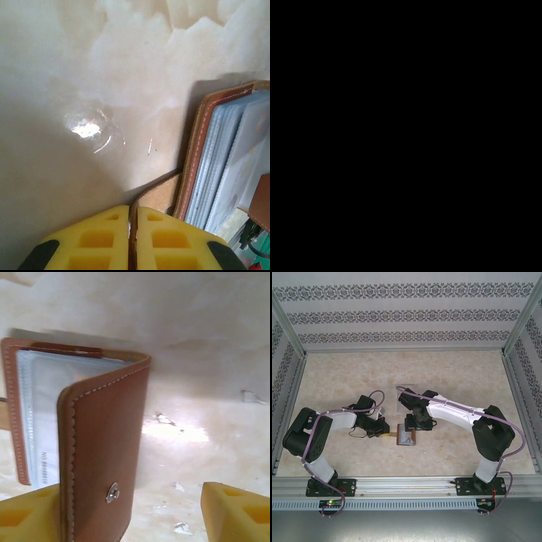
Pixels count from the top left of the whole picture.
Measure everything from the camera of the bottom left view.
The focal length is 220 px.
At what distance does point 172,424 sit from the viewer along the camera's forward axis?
0.459ft

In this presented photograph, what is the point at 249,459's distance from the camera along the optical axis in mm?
144

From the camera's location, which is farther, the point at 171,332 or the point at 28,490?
the point at 28,490

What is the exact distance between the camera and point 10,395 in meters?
0.138

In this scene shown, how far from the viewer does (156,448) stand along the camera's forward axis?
0.147 m

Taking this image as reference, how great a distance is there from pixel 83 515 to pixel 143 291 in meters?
0.107

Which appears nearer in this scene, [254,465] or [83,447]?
[83,447]

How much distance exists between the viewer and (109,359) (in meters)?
0.123

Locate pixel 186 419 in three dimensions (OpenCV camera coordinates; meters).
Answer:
(0.032, 0.008, 0.138)

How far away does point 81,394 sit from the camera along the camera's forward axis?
62 mm

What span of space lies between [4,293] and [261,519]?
0.516 ft

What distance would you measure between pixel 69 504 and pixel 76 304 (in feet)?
0.327

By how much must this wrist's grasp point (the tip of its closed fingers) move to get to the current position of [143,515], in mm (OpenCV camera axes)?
(6, 48, 78)

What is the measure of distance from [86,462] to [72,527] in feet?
0.078

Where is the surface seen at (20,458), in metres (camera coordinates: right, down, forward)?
(-0.081, 0.037, 0.157)

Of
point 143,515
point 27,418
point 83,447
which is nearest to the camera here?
point 83,447

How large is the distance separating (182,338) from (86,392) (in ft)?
0.249

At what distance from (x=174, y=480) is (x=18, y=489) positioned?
0.122 m

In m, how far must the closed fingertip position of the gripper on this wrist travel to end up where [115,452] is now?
0.019

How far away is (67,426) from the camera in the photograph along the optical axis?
59 mm

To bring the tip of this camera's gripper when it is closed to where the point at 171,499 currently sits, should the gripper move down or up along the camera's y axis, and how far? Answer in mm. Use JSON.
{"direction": "down", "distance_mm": 32}

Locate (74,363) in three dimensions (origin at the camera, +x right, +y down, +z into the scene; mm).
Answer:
(-32, -23, 117)

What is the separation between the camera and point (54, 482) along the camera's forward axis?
0.484ft

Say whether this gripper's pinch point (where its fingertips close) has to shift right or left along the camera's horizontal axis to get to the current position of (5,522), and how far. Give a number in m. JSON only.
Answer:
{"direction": "left", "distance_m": 0.043}

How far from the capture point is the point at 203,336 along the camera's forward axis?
119mm

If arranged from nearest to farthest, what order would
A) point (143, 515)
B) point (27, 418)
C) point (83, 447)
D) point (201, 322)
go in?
1. point (83, 447)
2. point (201, 322)
3. point (27, 418)
4. point (143, 515)

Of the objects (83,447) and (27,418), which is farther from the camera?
(27,418)
